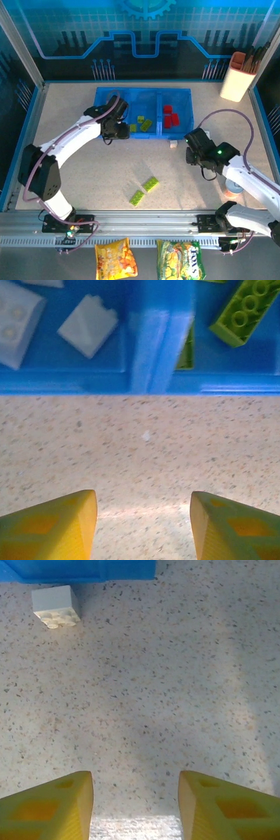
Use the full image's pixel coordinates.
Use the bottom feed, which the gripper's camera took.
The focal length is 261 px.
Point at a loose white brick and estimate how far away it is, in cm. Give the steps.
Location: (55, 606)
Opposite edges: (32, 610), (78, 604)
Apparent size = sqrt((78 - 32)**2 + (610 - 604)**2) = 46 px
True size ~ 3.7 cm
Distance = focal length * true size / apparent size = 261 * 3.7 / 46 = 21.0 cm
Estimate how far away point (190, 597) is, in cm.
23.5
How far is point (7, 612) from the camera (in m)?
0.24
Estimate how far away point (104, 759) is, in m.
0.23
